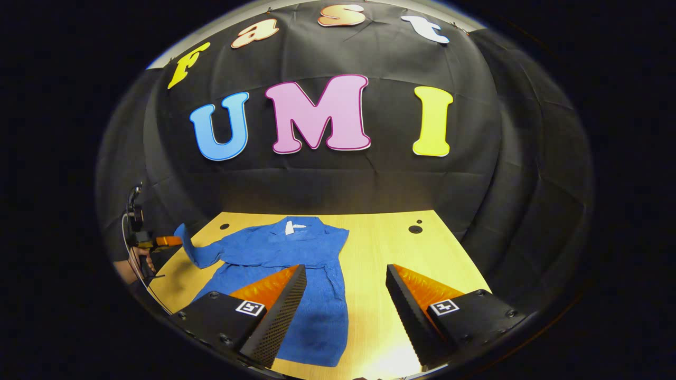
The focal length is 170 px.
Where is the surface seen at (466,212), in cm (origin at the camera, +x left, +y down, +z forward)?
(-65.7, 10.8, 69.3)

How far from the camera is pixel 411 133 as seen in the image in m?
0.528

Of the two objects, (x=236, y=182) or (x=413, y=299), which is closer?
(x=413, y=299)

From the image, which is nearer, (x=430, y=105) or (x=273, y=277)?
(x=273, y=277)

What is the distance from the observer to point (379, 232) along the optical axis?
59.9 centimetres

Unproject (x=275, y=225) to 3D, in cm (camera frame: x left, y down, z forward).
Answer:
(27.1, 14.8, 66.3)

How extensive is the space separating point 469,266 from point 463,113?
64.2 centimetres

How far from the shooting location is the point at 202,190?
68.1 centimetres

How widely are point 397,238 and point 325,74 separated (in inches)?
27.59

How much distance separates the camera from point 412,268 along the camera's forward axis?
16.04 inches

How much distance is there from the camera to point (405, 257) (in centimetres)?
45.6

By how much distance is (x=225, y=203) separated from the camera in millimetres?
741

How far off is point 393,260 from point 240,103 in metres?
0.829

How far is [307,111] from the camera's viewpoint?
0.503 meters

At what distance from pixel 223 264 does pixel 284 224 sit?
1.064 ft

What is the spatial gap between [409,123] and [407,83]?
7.11 inches

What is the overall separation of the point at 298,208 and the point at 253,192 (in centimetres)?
23.0

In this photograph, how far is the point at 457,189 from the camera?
638mm

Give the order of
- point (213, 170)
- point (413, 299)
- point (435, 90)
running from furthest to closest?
point (213, 170) → point (435, 90) → point (413, 299)

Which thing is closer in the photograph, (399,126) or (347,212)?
(399,126)

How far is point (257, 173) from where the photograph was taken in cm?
64.6

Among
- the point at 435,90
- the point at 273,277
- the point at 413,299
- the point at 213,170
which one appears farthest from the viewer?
the point at 213,170

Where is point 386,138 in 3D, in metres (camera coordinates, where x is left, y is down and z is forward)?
(-0.162, -0.226, 0.545)
